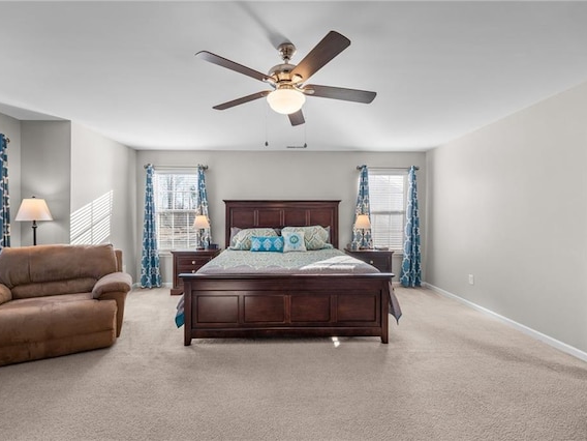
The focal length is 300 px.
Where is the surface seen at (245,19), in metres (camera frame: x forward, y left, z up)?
(1.92, 0.31, 1.27)

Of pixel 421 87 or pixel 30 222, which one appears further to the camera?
pixel 30 222

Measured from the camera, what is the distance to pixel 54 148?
3.92 m

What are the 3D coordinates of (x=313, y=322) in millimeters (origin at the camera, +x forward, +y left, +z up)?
(3193, -205, -1065)

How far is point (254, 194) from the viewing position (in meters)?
5.63

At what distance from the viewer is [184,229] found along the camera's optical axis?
568 cm

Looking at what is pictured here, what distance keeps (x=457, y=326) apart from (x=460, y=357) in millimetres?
933

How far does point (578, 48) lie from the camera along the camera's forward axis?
7.62 feet

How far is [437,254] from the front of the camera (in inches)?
215

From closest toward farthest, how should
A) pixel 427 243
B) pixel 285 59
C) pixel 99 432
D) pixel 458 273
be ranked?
pixel 99 432 < pixel 285 59 < pixel 458 273 < pixel 427 243

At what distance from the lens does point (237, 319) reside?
3.15m

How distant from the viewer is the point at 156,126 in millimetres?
4130

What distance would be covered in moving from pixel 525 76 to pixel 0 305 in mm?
5235

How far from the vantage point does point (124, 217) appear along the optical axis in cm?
526

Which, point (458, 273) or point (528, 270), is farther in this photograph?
point (458, 273)

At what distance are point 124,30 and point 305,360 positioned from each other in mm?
2922

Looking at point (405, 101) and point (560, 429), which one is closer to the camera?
point (560, 429)

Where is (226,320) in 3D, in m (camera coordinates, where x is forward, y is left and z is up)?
(3.14, 0.70, -1.04)

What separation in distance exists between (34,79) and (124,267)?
3299 millimetres

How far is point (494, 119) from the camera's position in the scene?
3.98 meters

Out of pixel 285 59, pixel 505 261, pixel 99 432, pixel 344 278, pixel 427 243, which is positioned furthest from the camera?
pixel 427 243

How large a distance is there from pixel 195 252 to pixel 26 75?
10.2 feet

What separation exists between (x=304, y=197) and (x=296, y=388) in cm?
379
